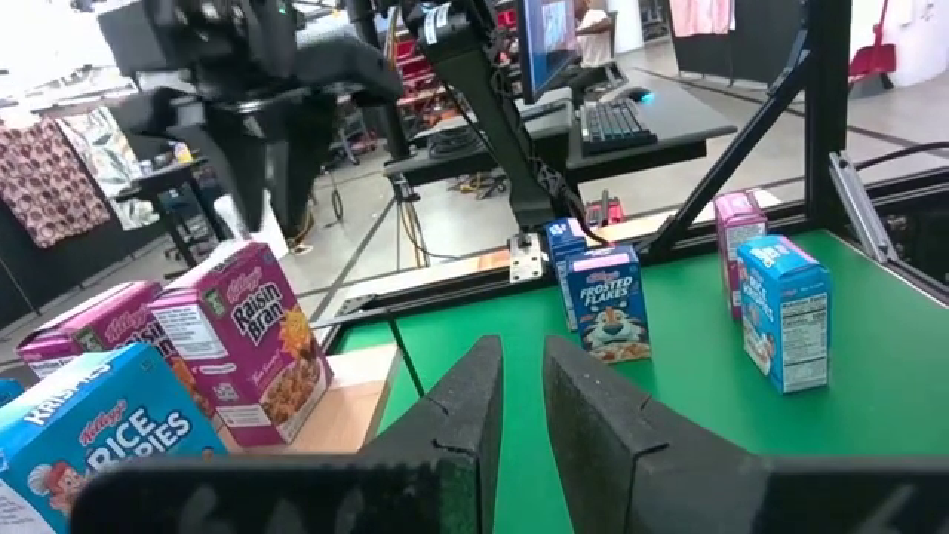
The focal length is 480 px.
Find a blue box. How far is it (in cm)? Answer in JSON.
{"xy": [604, 282], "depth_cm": 48.6}
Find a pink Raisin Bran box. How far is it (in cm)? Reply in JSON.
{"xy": [229, 313], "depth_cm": 29.5}
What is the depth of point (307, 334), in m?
0.357
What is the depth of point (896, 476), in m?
0.035
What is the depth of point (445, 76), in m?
0.523
